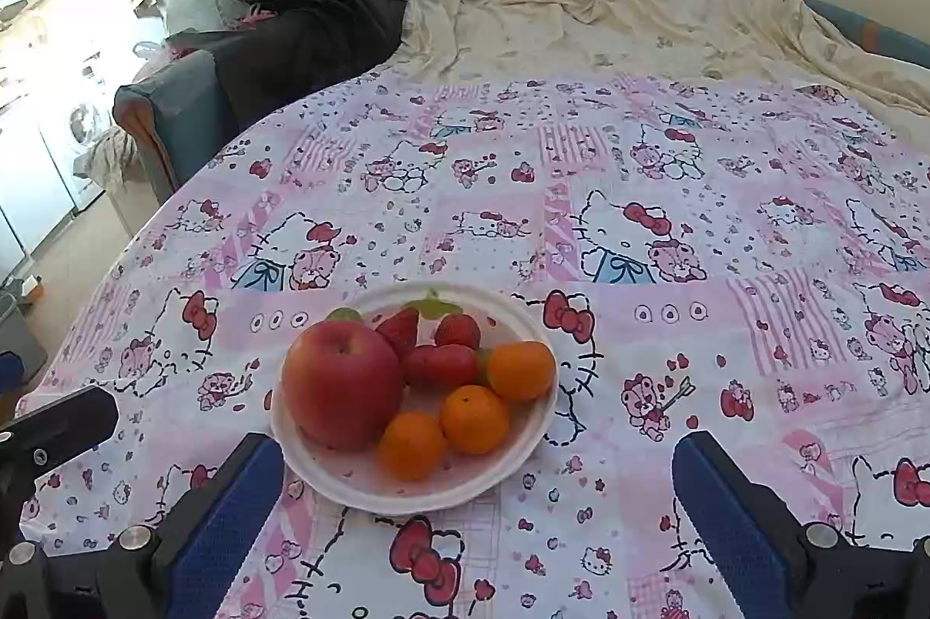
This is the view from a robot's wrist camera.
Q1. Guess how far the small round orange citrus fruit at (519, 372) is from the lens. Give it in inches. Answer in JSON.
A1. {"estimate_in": 11.3}

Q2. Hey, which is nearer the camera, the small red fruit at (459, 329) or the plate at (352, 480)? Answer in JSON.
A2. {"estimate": "plate"}

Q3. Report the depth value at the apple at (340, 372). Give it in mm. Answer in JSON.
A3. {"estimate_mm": 273}

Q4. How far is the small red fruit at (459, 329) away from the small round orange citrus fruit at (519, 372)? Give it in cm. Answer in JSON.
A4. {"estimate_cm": 7.0}

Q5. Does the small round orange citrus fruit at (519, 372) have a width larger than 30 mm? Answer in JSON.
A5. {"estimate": true}

